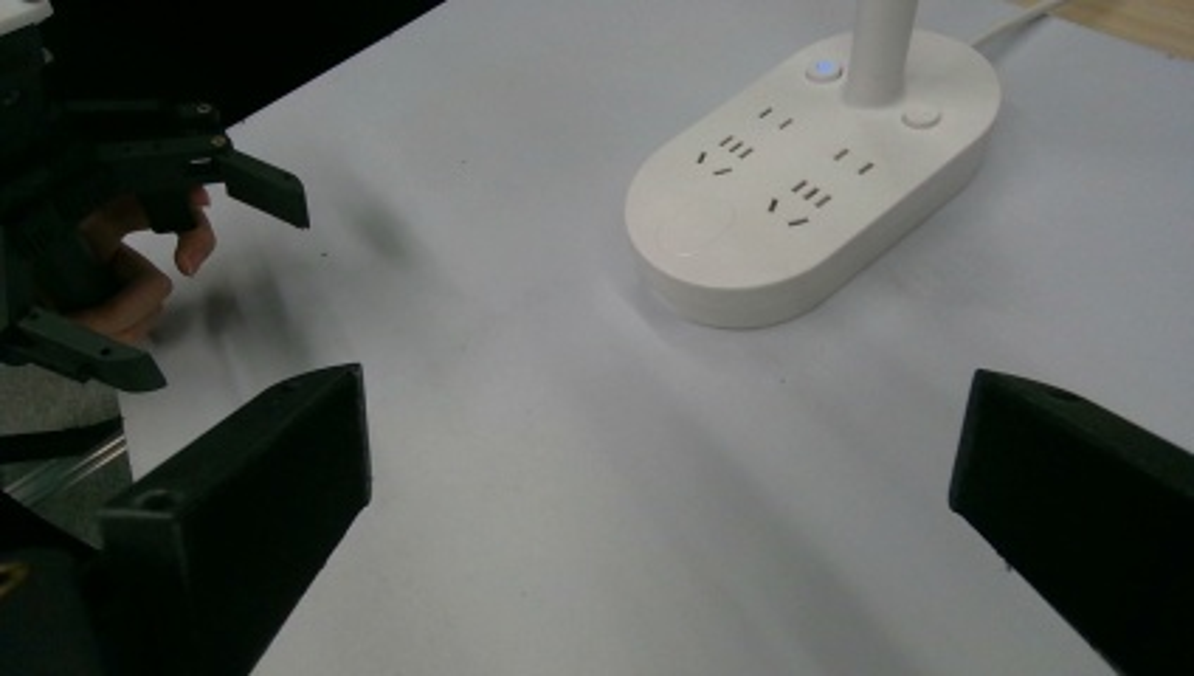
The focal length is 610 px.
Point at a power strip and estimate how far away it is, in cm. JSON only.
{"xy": [781, 192], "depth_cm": 25.1}
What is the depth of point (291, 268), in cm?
35.0
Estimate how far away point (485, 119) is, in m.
0.379
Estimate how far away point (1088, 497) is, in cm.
7.0
